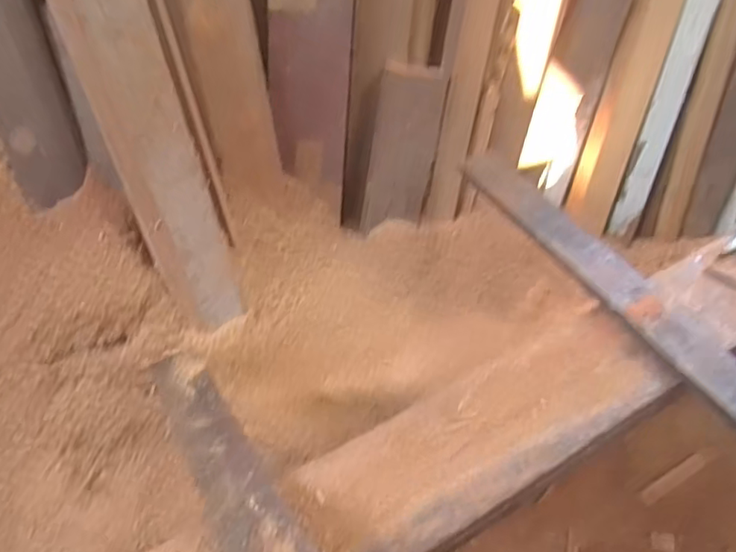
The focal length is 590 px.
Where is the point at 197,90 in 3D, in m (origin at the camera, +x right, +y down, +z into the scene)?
(-0.314, -0.341, 1.093)

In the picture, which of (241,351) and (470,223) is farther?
(470,223)

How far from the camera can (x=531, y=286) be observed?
4.977 ft

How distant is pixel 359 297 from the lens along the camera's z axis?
1.321 metres

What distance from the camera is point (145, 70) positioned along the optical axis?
0.904 m

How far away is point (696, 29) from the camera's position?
136.2 cm

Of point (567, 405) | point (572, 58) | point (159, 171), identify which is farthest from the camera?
point (572, 58)

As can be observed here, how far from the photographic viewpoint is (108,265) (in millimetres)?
1057

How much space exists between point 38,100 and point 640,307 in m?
1.030

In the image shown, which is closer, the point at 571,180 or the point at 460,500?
the point at 460,500

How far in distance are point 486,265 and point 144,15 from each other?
0.898 meters

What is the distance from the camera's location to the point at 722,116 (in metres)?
1.517

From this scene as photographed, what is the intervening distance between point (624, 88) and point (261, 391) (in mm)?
1100

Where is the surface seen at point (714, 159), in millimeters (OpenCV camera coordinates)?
(925, -312, 1588)

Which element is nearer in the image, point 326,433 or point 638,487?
point 326,433

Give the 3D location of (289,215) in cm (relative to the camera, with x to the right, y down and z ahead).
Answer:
(-16.7, -12.8, 127.1)

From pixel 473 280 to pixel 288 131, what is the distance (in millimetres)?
555

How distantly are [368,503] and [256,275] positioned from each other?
60.2 cm

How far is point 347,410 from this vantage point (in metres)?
1.153

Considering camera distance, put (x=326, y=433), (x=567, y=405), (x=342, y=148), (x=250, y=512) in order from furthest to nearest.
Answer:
1. (x=342, y=148)
2. (x=326, y=433)
3. (x=567, y=405)
4. (x=250, y=512)

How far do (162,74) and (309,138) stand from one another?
1.231 ft

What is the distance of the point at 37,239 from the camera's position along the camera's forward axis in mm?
1038

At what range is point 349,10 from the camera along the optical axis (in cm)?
112.8
